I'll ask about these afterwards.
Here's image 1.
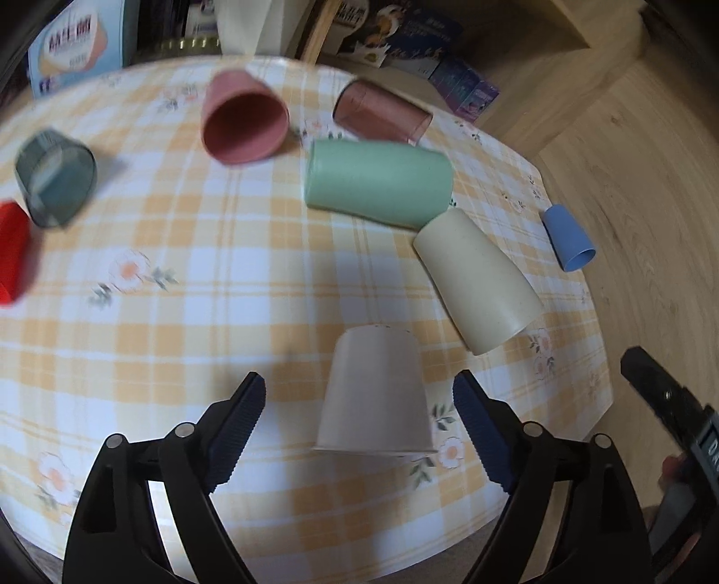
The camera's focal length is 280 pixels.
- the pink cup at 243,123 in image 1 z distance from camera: 0.209 m
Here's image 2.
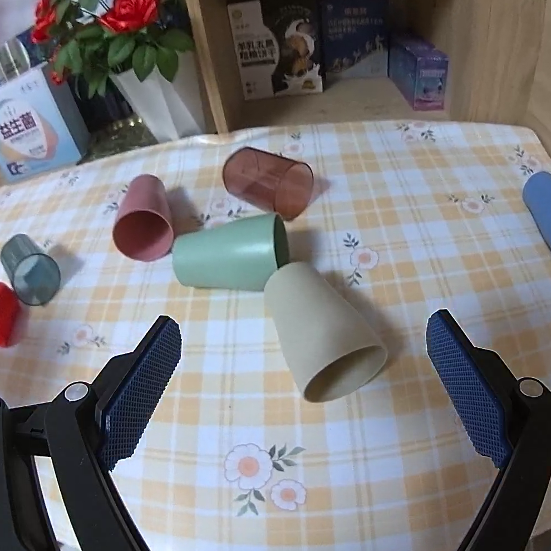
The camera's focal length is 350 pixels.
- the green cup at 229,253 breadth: 0.063 m
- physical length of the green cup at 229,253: 0.114 m
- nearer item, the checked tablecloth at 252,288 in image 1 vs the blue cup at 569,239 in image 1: the checked tablecloth
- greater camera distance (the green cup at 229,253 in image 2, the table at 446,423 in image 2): the green cup
